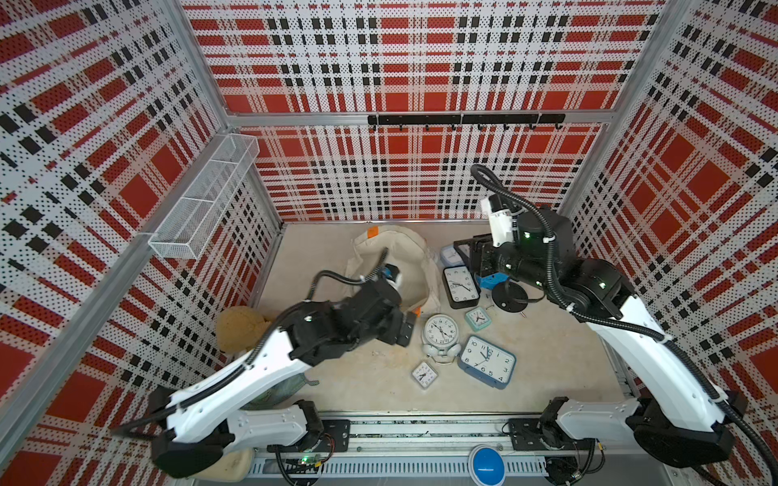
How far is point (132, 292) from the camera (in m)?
0.612
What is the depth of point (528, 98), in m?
0.886
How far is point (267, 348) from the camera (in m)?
0.417
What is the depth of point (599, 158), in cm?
99.2
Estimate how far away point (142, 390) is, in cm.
63.5
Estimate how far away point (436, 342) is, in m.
0.866
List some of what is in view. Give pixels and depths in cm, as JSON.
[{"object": "mint green small clock", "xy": [478, 318], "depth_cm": 93.2}, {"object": "blue round button", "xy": [486, 462], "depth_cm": 68.6}, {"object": "white wire mesh shelf", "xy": [185, 232], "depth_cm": 69.4}, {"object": "aluminium base rail", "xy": [384, 446], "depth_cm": 73.6}]
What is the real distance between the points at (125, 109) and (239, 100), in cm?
32.5
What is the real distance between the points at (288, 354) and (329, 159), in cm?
80.2
